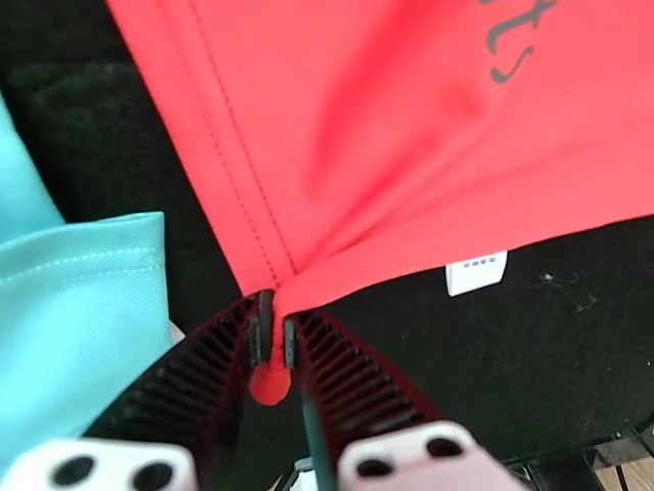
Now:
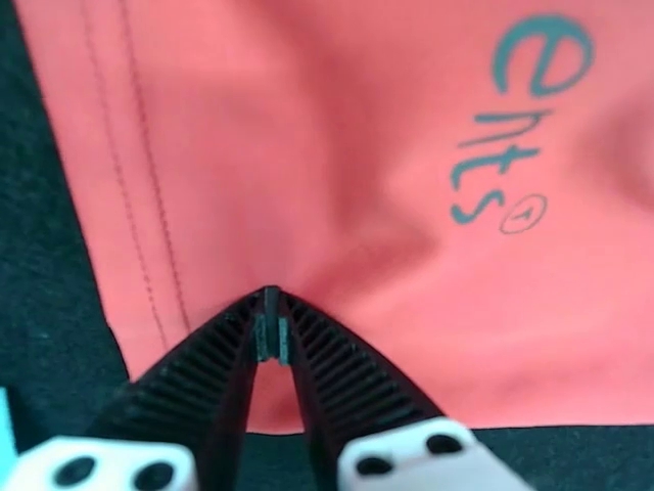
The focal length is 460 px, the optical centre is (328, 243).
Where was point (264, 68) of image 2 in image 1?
out of view
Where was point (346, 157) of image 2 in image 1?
out of view
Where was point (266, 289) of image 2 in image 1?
moved
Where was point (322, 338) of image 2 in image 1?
on the gripper
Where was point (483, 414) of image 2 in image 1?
[550, 130]
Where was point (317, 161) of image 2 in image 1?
out of view
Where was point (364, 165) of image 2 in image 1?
out of view
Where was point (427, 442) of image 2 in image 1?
on the gripper
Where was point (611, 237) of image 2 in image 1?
out of view
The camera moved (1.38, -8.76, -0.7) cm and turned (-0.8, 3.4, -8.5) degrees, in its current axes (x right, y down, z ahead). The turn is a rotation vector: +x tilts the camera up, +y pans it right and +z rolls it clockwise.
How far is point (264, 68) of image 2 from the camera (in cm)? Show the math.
Same point in image 1: out of view, so can't triangulate
Depth ≈ 10.4 cm
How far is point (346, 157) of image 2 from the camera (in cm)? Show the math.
Same point in image 1: out of view, so can't triangulate
Depth ≈ 11.8 cm
